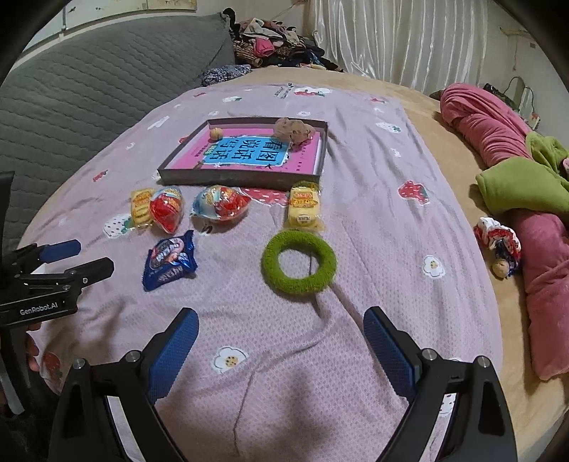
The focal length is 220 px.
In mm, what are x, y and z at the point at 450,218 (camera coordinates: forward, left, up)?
(286, -283, 50)

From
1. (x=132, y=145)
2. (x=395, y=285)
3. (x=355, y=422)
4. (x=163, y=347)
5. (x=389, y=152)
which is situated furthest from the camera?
(x=132, y=145)

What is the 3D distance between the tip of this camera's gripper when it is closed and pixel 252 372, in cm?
9.2

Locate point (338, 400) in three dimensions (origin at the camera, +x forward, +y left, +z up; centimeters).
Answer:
(15.7, -5.0, -13.7)

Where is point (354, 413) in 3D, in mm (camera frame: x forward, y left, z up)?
(147, -65, -149)

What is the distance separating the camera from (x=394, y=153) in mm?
397

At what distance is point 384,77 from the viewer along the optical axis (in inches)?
65.47

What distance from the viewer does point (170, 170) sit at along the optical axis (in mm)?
344

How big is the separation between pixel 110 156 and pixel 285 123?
0.512 m

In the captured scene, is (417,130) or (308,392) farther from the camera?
(417,130)

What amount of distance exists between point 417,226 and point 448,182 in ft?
0.732

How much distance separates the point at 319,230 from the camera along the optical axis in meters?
0.266

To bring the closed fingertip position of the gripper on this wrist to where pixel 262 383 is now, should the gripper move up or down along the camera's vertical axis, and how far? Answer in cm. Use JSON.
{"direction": "down", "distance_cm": 8.5}

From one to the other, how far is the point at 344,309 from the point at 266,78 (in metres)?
1.238

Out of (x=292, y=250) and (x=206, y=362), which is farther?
(x=292, y=250)

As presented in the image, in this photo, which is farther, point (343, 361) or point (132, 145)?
point (132, 145)

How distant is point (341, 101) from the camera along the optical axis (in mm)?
597

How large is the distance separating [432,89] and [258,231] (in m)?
2.964

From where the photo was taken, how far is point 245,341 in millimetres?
191

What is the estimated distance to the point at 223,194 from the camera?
256 millimetres

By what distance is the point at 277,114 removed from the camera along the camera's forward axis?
0.502m

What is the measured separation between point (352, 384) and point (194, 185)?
38.0cm

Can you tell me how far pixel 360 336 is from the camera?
0.189 meters

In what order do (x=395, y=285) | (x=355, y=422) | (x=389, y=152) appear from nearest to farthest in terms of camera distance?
(x=355, y=422) → (x=395, y=285) → (x=389, y=152)

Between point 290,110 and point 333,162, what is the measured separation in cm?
28.4

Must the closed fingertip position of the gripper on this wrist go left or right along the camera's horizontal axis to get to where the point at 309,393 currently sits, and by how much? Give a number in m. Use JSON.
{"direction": "right", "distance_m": 0.023}

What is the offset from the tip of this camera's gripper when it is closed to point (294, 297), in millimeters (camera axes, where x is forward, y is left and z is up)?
(91, -11, -14)
